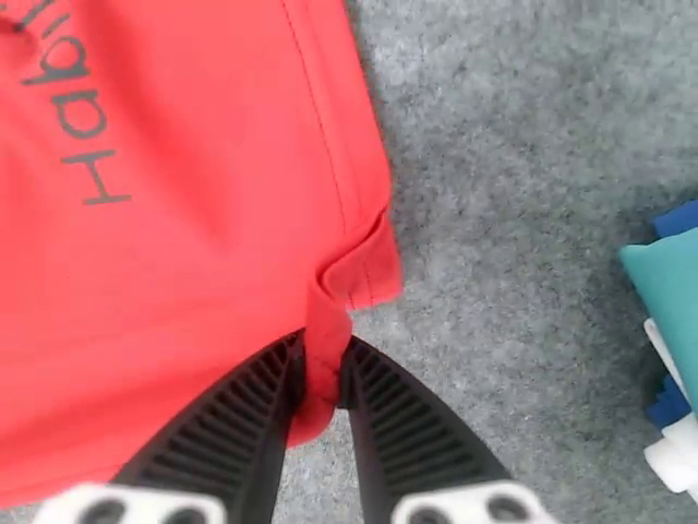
**Question:** How far is point 453,108 from where the picture was taken, in cm? Digits only.
**Answer:** 15.6

**Question:** How much extra depth does point 56,383 have over point 512,493, in cm? Digits only.
**Answer:** 8.5

**Question:** depth from camera for point 33,438
(Unit: cm) Digits only.
**Answer:** 16.2

